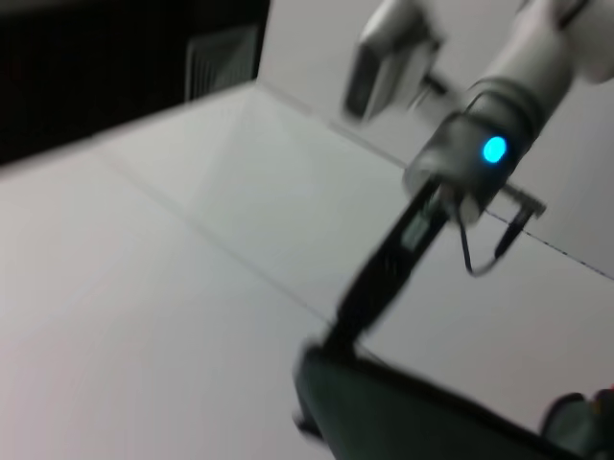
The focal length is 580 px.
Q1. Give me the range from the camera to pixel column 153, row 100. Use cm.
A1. 209.1 cm, roughly.

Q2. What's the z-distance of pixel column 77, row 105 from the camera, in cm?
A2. About 180.5 cm.

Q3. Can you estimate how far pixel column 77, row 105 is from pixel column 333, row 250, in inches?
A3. Roughly 52.3 in in a straight line.

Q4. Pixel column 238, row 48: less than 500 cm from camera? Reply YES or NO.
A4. YES

